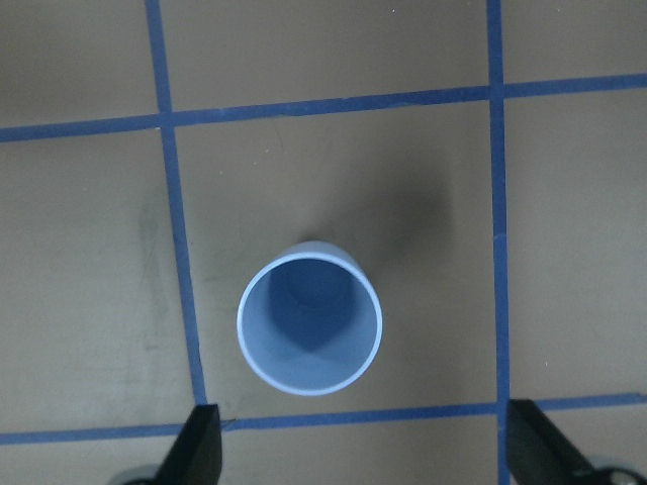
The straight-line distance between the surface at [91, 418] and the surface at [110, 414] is 1.6 cm.
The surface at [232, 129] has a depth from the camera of 33.3 cm.
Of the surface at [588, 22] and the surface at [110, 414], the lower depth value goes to the surface at [588, 22].
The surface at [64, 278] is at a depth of 35.3 cm.
